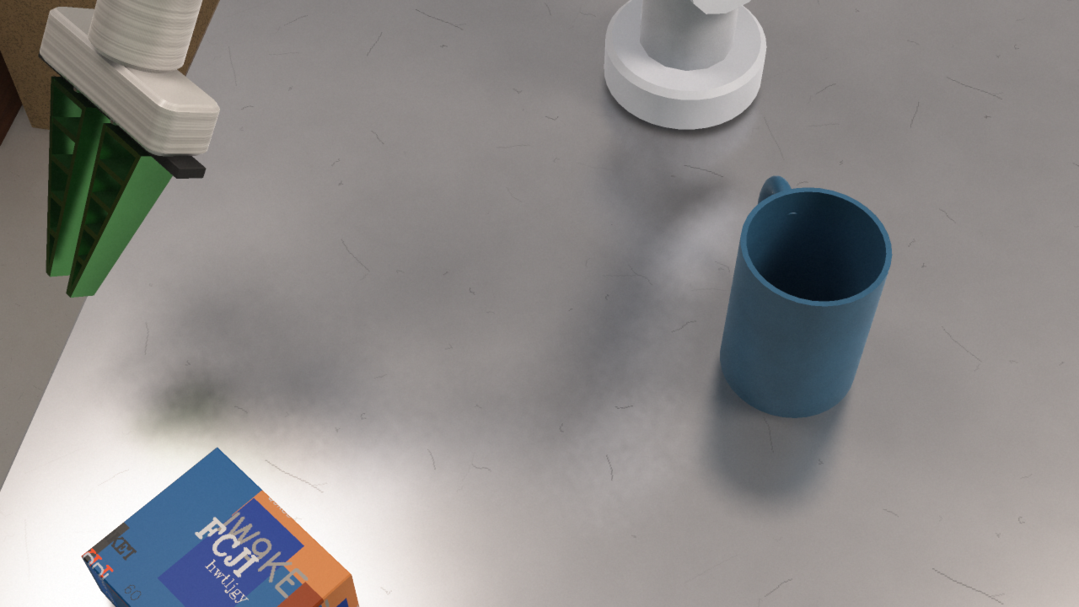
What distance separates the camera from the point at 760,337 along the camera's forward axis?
77.2 centimetres

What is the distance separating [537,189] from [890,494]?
0.941ft

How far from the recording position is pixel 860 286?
804 millimetres

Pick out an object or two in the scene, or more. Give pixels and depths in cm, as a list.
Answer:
- mug (791,333): 75.5 cm

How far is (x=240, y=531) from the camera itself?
73.1cm

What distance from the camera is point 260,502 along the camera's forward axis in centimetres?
74.1

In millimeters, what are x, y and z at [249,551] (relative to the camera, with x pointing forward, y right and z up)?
(725, -143, -123)

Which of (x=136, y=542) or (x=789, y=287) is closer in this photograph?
(x=136, y=542)

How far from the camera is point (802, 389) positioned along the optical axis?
2.608 feet

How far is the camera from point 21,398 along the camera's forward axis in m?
1.756

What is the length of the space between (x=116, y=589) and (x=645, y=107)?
0.439m

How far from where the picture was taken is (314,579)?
2.349ft

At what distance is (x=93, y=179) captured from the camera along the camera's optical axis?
0.730 meters

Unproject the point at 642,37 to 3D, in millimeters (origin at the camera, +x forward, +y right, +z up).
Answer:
(934, 66, 169)

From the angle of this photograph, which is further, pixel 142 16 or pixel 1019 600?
pixel 1019 600

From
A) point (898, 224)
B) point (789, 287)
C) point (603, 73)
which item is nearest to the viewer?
point (789, 287)

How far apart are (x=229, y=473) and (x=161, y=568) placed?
2.34 inches

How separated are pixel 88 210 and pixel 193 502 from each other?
156 mm
